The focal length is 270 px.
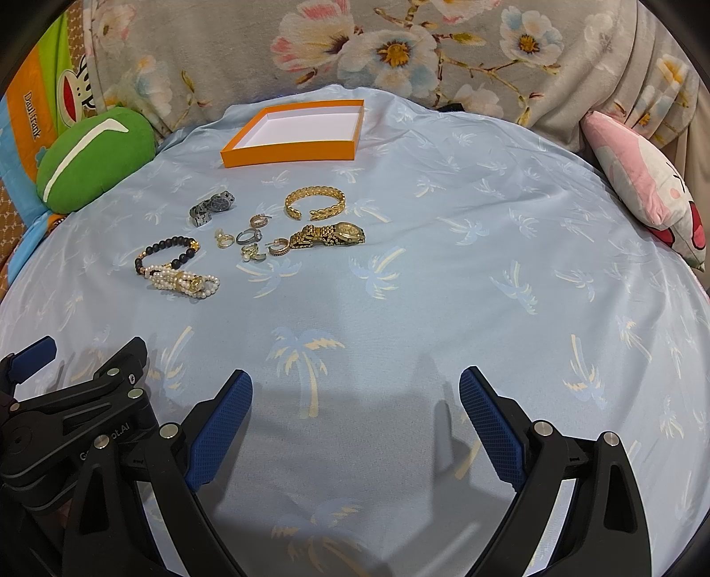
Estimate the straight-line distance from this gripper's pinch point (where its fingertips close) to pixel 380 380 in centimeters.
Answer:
1.5

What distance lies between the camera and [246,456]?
108 mm

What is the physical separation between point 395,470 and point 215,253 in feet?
0.679

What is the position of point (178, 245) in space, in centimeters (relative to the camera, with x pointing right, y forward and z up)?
(-17.2, 22.2, 5.1)

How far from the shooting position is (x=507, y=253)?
0.690 feet

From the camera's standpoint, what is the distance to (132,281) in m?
0.189

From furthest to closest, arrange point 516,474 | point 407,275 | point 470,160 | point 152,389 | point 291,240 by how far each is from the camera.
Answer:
1. point 470,160
2. point 291,240
3. point 407,275
4. point 152,389
5. point 516,474

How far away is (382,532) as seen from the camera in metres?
0.086

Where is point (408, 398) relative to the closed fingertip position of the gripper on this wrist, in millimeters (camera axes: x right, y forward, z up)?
(25, 1, -14)

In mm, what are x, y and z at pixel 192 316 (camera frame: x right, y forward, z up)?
(-112, 164, -12)

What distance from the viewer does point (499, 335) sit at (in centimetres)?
15.4

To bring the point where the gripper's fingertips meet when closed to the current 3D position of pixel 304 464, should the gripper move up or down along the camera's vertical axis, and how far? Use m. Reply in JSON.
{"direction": "down", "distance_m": 0.039}

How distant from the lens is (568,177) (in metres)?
0.383

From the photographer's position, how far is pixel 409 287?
182 mm

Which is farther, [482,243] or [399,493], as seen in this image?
[482,243]

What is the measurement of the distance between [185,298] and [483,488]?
221mm

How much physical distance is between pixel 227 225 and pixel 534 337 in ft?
0.903

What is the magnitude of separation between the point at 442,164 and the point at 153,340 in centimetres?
39.8

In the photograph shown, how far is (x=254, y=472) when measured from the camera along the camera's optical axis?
0.339 ft

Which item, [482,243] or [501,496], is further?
[482,243]

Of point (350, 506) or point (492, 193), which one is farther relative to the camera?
point (492, 193)

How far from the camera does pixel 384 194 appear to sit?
276 millimetres

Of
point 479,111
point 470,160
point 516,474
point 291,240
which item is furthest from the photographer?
point 479,111

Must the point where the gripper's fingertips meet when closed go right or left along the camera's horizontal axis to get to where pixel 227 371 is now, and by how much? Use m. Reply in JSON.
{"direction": "left", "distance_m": 0.073}

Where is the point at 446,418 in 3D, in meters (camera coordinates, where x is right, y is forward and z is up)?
(0.044, 0.122, -0.059)

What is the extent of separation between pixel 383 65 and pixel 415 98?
0.369 feet

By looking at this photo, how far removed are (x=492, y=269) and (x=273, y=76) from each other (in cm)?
60.4
